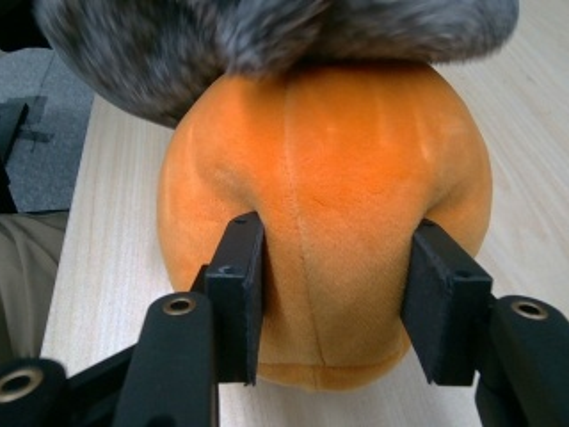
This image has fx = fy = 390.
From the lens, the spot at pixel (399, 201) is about 3.2 inches away.
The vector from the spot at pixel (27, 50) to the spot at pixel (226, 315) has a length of 71.7 inches.
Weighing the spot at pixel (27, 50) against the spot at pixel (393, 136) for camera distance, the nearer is the spot at pixel (393, 136).
